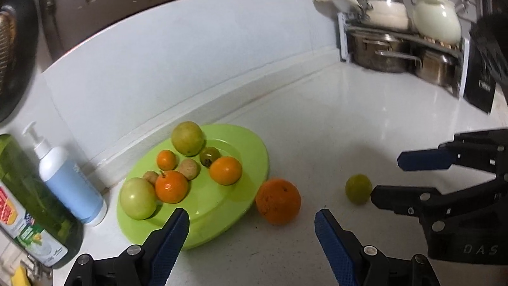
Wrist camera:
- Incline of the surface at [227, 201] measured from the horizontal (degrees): 18°
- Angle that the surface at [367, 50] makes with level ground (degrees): 84°
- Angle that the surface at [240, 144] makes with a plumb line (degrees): 70°
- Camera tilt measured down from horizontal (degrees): 35°
